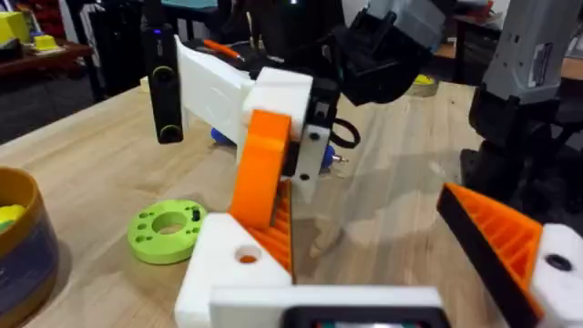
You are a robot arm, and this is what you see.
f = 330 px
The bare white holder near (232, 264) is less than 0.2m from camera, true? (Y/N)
Y
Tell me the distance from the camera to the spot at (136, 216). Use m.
0.377m
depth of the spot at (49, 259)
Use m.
0.295m
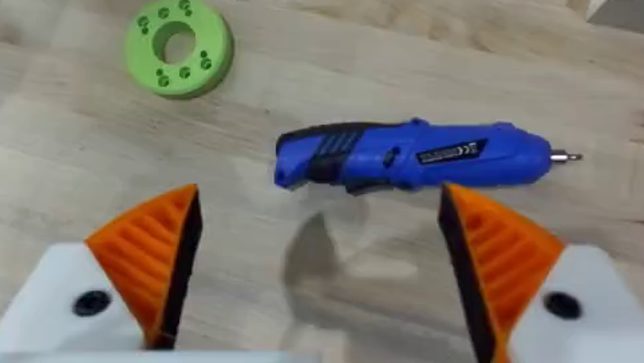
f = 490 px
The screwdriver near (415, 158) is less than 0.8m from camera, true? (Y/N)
Y
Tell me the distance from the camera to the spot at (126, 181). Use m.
0.417m
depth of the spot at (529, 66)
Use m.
0.397m
